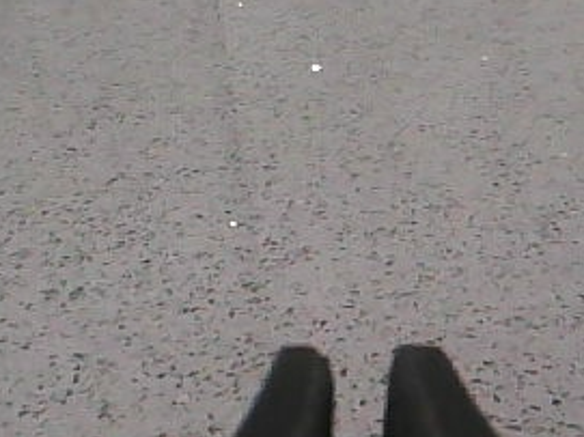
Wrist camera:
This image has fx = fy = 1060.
Question: what depth is the point at (270,259) at
Report lengths in m.
Answer: Approximately 0.317 meters.

Question: Between the point at (572,332) and the point at (404,69), what's closest to the camera?
Answer: The point at (572,332).

Question: Measure the point at (455,379) to the point at (386,168), straight line. Report lengths in m.
Answer: Approximately 0.259 meters.

Question: How long would a straight line from the point at (572,332) to the point at (533,328) be? Report lengths in m.
Answer: Approximately 0.010 meters.

Question: Between the point at (503,244) and the point at (386,168), which is further from where the shot was taken?
Answer: The point at (386,168).

Question: What is the depth value of the point at (533,328)? Report lengths in m.
Answer: Approximately 0.274 meters.

Question: How far is the point at (455,379) from me, looking through this camera? Report lengths in m.
Answer: Approximately 0.106 meters.

